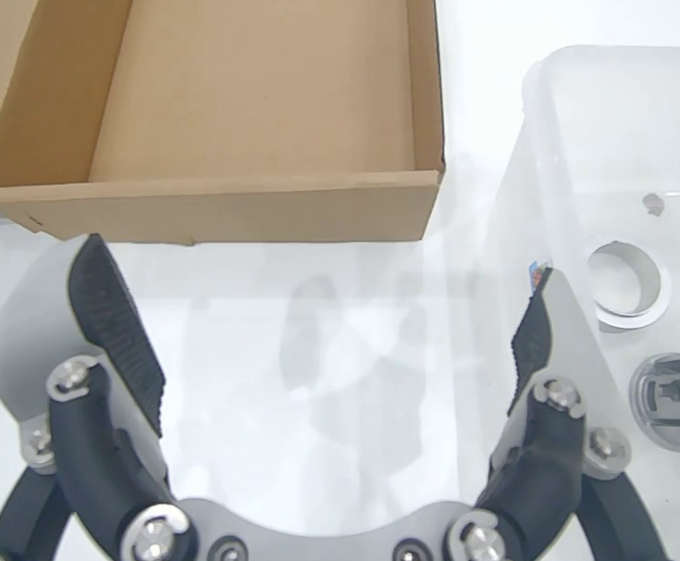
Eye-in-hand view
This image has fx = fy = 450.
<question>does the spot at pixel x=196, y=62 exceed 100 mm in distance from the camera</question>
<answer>Yes.</answer>
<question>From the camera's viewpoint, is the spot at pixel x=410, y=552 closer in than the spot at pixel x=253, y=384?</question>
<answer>Yes.</answer>
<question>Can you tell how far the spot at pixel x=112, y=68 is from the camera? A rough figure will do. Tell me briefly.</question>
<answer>288 mm or so.</answer>
